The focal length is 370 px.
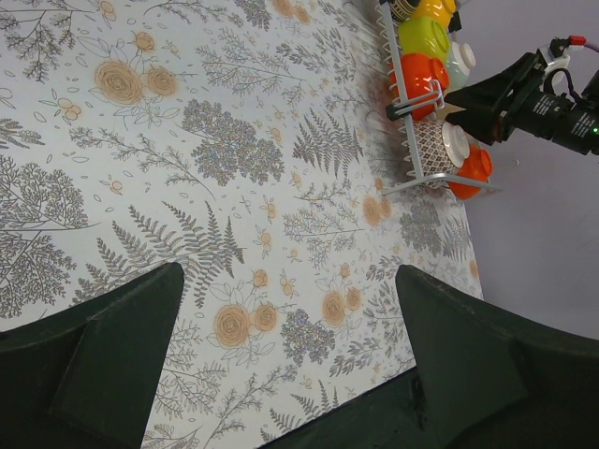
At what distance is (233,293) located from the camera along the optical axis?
35.1cm

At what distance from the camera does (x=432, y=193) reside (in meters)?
0.704

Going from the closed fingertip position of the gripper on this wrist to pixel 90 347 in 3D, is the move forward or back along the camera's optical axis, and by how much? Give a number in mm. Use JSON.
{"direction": "back", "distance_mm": 66}

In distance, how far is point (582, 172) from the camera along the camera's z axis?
0.688 meters

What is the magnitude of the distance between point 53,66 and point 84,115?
4.1cm

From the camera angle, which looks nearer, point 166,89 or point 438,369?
point 438,369

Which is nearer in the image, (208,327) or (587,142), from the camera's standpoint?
(208,327)

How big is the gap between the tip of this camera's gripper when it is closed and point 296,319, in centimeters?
26.3

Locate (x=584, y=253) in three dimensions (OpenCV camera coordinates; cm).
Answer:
(55.4, 4.9, 68.7)

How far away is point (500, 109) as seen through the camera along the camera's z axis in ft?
1.736

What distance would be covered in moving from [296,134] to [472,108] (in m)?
0.282

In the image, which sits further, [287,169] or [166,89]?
[287,169]

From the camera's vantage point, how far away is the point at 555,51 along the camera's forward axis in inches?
20.57

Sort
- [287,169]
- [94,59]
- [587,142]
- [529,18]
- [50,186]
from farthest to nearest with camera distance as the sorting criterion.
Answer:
[529,18] → [587,142] → [287,169] → [94,59] → [50,186]

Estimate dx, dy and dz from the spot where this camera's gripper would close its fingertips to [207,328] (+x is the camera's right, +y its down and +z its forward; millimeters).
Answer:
(-74, 71, 176)

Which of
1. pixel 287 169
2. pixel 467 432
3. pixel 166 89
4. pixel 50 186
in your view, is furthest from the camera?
pixel 287 169

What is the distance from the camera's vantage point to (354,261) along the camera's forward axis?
0.490m

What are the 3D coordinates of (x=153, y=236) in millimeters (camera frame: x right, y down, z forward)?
(-116, 7, 309)

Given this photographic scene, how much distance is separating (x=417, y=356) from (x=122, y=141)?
28.3 cm

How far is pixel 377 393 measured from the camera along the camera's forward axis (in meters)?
0.470

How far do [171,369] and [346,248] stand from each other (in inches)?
10.59

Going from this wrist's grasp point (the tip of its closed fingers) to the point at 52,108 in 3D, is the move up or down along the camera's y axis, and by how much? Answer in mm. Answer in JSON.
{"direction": "up", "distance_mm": 108}

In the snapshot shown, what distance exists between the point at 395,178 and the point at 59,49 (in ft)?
1.599

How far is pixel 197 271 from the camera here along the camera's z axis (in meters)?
0.330

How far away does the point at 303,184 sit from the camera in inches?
17.77

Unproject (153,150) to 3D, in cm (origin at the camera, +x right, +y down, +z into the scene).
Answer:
(-12.2, -6.9, 32.4)

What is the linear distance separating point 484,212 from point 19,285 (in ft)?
2.737
